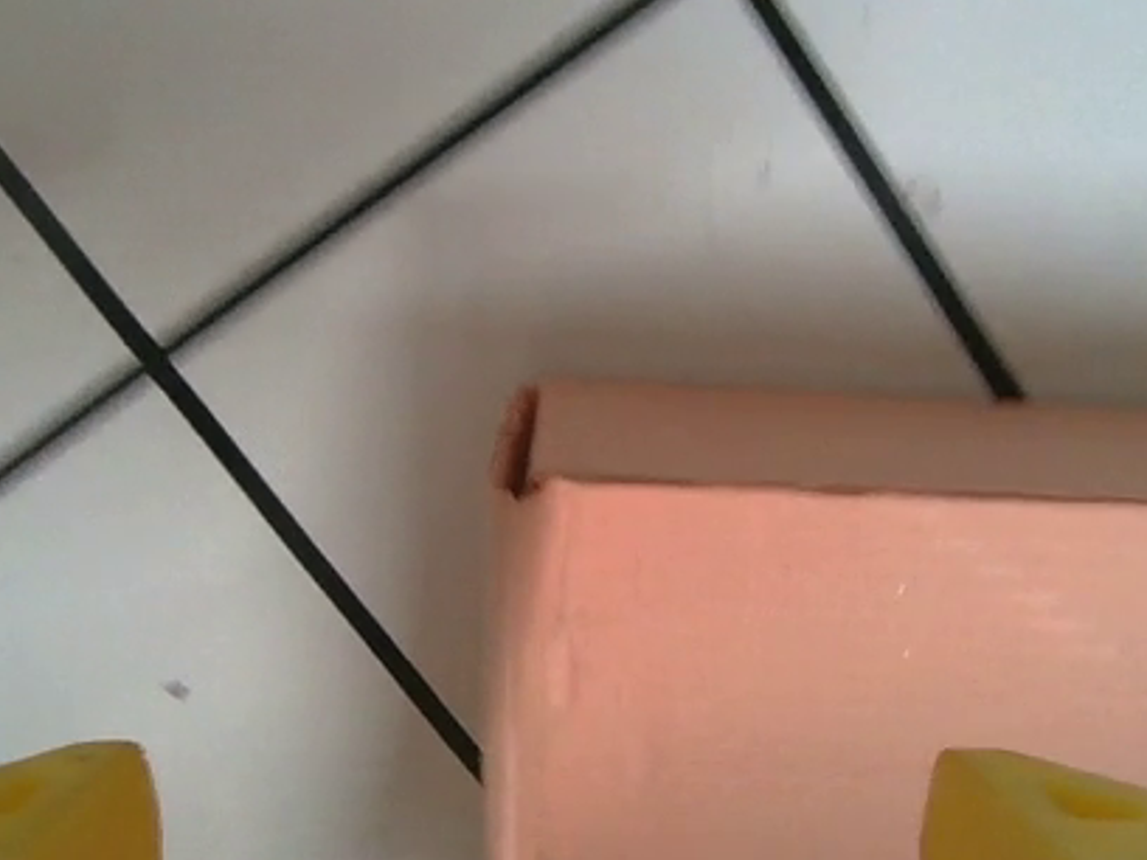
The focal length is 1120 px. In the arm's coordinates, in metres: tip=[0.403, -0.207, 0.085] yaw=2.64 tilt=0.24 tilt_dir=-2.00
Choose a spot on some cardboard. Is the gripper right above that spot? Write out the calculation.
Cardboard: at (768, 600)
Where the gripper would land: (542, 620)
Gap right in the image ~ 0.034 m
Gap up in the image ~ -0.014 m
Image right, in the arm's axes = (cos(yaw), sin(yaw)) = (cos(2.64), sin(2.64)) = (-0.877, 0.481)
Image up, in the arm's axes = (-sin(yaw), cos(yaw)) = (-0.481, -0.877)
Move = gap right * image right + gap up * image up = 0.034 * (-0.877, 0.481) + (-0.014) * (-0.481, -0.877) = (-0.023, 0.029) m
New position = tip + move = (0.403, -0.207) + (-0.023, 0.029) = (0.380, -0.178) m
Length of the move = sqrt((-0.023)**2 + 0.029**2) = 0.037 m
Lined up (within 0.02 m)? 0.037 >= 0.02, so no
